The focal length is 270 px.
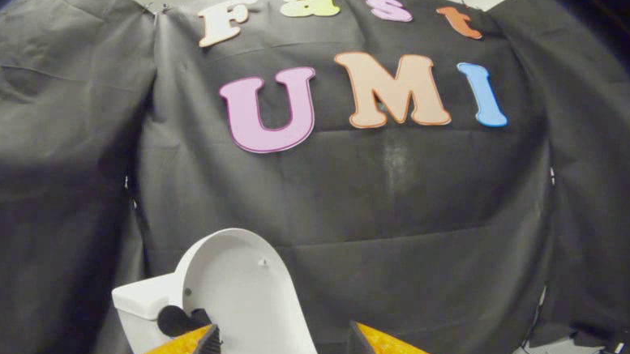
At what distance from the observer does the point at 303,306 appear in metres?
0.68

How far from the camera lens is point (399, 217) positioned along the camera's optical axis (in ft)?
2.41

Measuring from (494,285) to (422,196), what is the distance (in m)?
0.45

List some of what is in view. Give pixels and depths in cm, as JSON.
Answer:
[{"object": "tank", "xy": [144, 309], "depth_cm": 24.8}]

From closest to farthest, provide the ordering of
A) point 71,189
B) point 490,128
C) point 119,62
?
point 71,189 → point 119,62 → point 490,128

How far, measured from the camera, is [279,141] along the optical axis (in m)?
0.77

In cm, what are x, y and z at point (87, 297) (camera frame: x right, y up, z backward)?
(-50.2, -27.4, -36.2)

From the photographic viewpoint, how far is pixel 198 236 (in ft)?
2.33

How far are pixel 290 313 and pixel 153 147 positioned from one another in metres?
0.70

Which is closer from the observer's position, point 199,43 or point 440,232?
point 440,232

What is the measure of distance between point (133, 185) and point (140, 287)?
51.7 centimetres

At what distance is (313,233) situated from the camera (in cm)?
72.9

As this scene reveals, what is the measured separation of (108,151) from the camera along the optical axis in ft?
1.80

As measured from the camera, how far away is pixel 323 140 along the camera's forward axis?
767mm

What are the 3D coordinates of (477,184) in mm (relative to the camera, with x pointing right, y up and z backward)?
(521, 1, -746)

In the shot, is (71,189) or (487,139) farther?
(487,139)

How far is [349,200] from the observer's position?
74.5 cm

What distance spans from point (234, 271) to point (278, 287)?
0.13 metres
